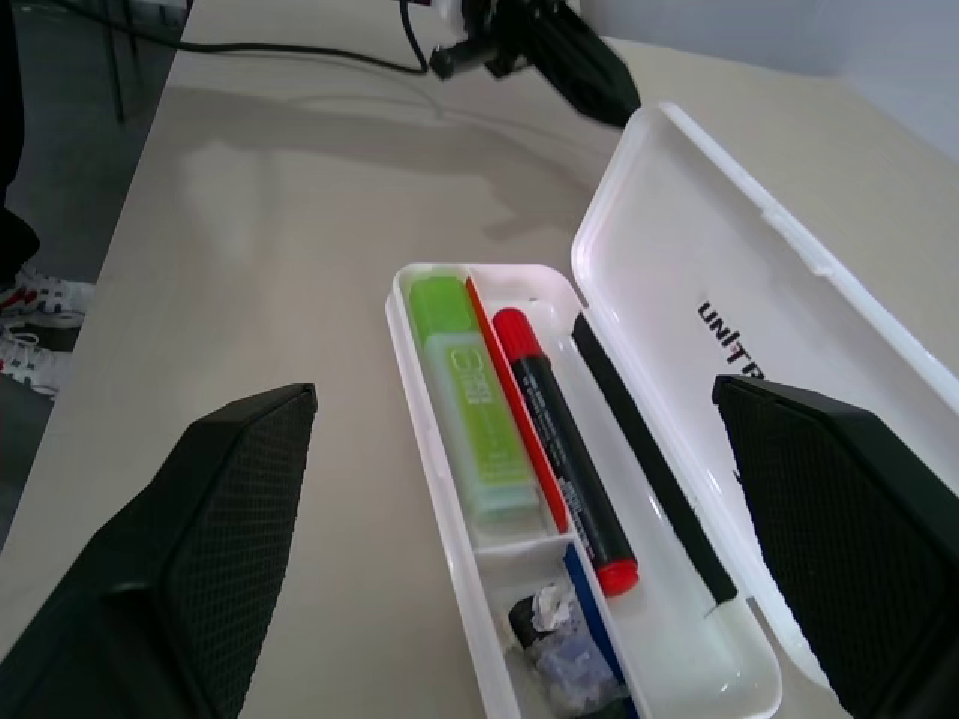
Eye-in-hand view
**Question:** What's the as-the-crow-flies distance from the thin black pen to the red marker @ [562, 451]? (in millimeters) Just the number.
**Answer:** 43

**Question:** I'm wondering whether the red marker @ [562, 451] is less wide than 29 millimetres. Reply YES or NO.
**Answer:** YES

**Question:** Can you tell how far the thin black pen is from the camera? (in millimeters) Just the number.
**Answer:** 237

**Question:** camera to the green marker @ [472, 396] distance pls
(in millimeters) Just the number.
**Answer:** 226

